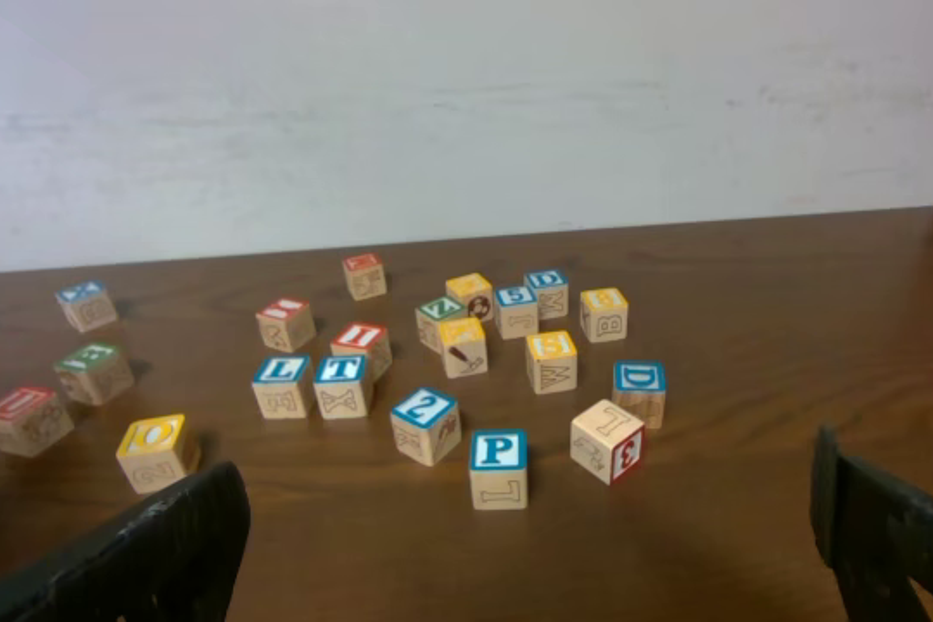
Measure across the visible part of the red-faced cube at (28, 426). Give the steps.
Real size ≈ 4.0 cm
Opposite edges: (8, 396), (44, 449)
Size in the image = √((44 - 8)² + (449 - 396)²) = 64 px
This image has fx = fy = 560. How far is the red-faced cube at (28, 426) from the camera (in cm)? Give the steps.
Distance from the camera = focal length × real size / size in the image = 560 × 4.0 / 64 = 35.0 cm
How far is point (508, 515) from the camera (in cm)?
29.7
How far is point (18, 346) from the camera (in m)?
0.463
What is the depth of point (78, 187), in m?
0.551
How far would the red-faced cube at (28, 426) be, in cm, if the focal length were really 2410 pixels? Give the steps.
Distance from the camera = focal length × real size / size in the image = 2410 × 4.0 / 64 = 150.6 cm
